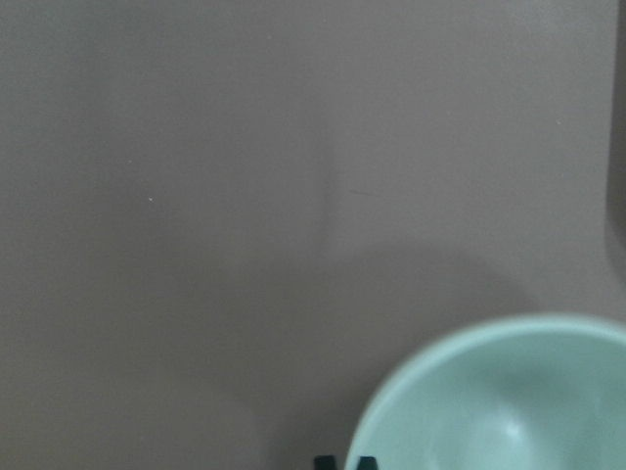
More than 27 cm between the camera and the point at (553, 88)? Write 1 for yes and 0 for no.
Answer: 0
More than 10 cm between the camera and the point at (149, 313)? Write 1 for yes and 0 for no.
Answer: 1
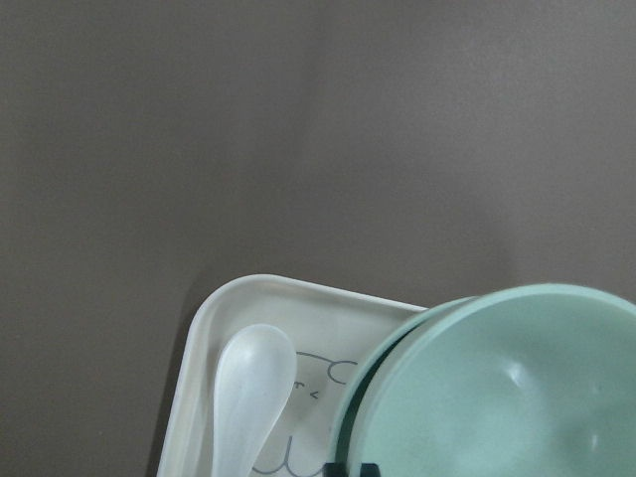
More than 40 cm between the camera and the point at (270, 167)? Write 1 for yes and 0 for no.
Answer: 0
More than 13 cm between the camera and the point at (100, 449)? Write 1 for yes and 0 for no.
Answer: 1
